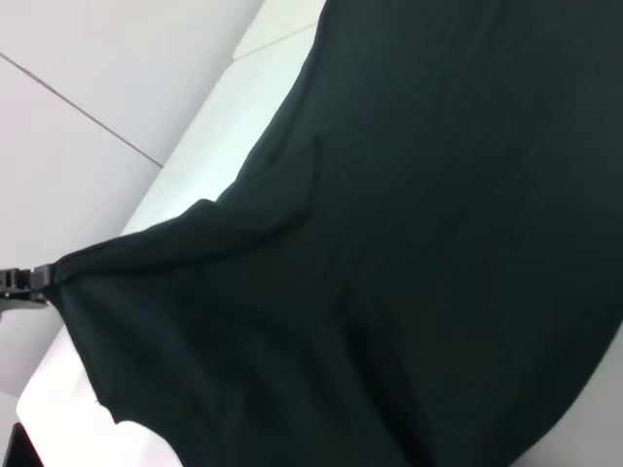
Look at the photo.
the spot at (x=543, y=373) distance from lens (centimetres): 26.8
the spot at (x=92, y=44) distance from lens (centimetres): 87.5
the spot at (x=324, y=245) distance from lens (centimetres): 42.1
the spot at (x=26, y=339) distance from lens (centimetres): 85.7
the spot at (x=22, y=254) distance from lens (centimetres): 84.5
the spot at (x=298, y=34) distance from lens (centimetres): 76.5
